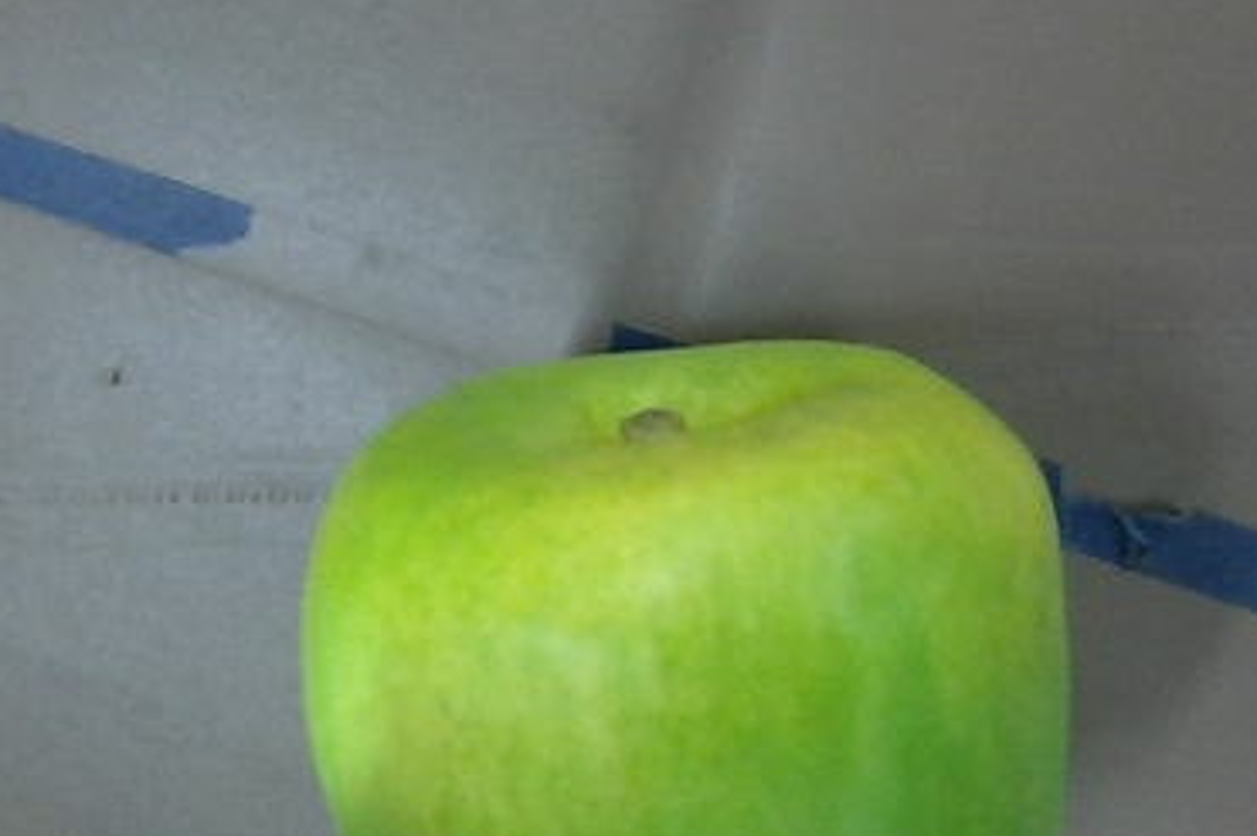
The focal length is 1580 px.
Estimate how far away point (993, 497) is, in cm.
15.3
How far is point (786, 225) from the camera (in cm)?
19.9
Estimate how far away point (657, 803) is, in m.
0.14
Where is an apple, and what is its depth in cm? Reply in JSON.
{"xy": [687, 718], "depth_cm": 13.8}
